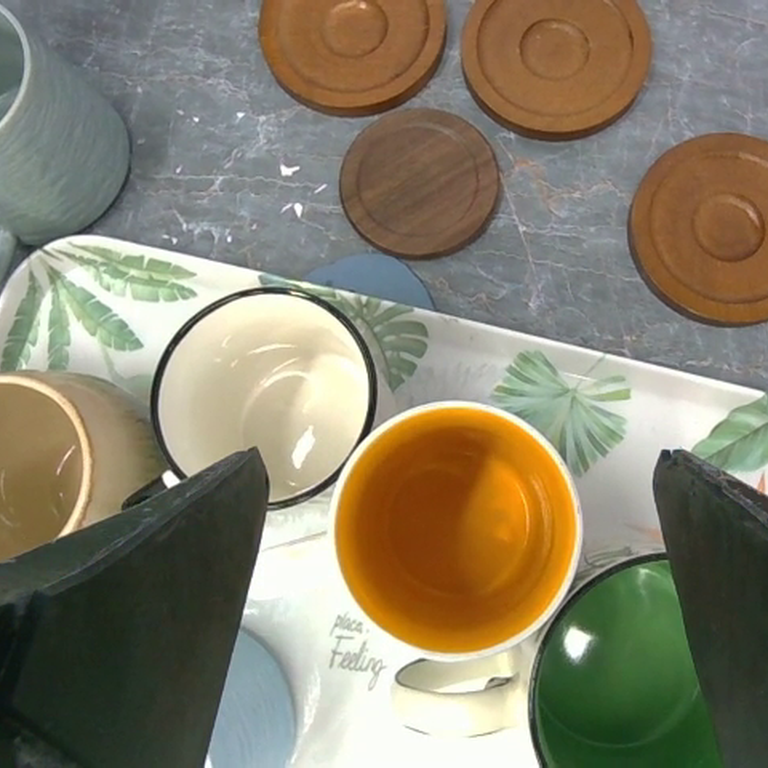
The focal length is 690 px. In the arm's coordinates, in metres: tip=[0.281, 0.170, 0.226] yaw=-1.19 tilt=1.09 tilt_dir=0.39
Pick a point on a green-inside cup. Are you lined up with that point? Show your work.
Green-inside cup: pixel (616, 703)
Spot straight below the gripper: (469, 499)
Gap right in the picture ≈ 0.071 m
Gap up in the picture ≈ -0.097 m
Picture right, in the arm's axes = (cos(yaw), sin(yaw)) = (cos(-1.19), sin(-1.19)) = (0.372, -0.928)
Picture up, in the arm's axes = (-sin(yaw), cos(yaw)) = (0.928, 0.372)
Move = gap right × picture right + gap up × picture up = 0.071 × (0.372, -0.928) + (-0.097) × (0.928, 0.372) = (-0.064, -0.102) m
New position = tip + move = (0.281, 0.170) + (-0.064, -0.102) = (0.217, 0.068) m
Length of the move = √((-0.064)² + (-0.102)²) = 0.120 m
Lined up (within 0.02 m)? 0.120 ≥ 0.02, so no
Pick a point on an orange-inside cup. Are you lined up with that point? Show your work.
Orange-inside cup: pixel (456, 528)
Spot straight below the gripper: (469, 499)
Gap right in the picture ≈ -0.006 m
Gap up in the picture ≈ -0.015 m
Picture right, in the arm's axes = (cos(yaw), sin(yaw)) = (cos(-1.19), sin(-1.19)) = (0.372, -0.928)
Picture up, in the arm's axes = (-sin(yaw), cos(yaw)) = (0.928, 0.372)
Move = gap right × picture right + gap up × picture up = -0.006 × (0.372, -0.928) + (-0.015) × (0.928, 0.372) = (-0.016, 0.000) m
New position = tip + move = (0.281, 0.170) + (-0.016, 0.000) = (0.265, 0.170) m
Length of the move = √((-0.016)² + 0.000²) = 0.016 m
Lined up (within 0.02 m)? 0.016 < 0.02, so yes
